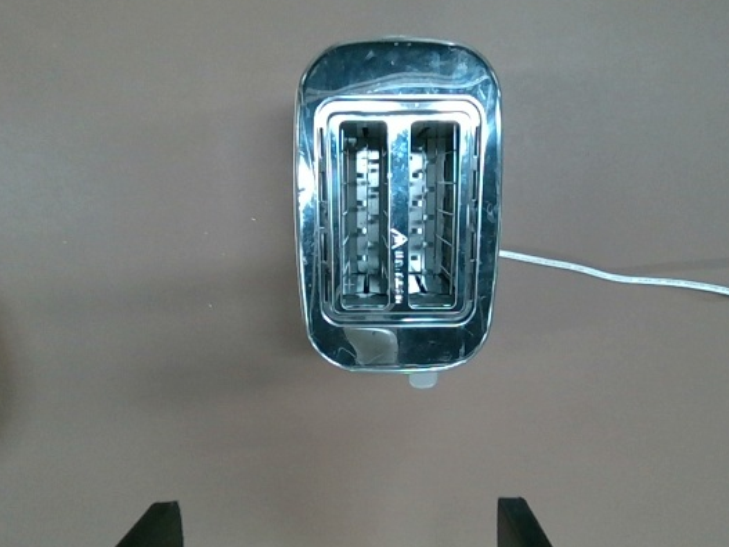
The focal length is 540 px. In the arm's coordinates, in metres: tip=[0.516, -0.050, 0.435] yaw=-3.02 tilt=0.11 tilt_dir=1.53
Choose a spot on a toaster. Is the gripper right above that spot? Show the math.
Toaster: at (397, 262)
Spot straight below the gripper: (364, 316)
Error right in the image ≈ 0.026 m
Error up in the image ≈ 0.041 m
Image right, in the arm's axes = (cos(yaw), sin(yaw)) = (cos(-3.02), sin(-3.02)) = (-0.993, -0.121)
Image up, in the arm's axes = (-sin(yaw), cos(yaw)) = (0.121, -0.993)
Move = error right × image right + error up × image up = 0.026 × (-0.993, -0.121) + 0.041 × (0.121, -0.993) = (-0.021, -0.044) m
Target = tip + move = (0.516, -0.050) + (-0.021, -0.044) = (0.495, -0.094) m
Distance to move = √((-0.021)² + (-0.044)²) = 0.049 m
Lined up (within 0.02 m)? 0.049 ≥ 0.02, so no
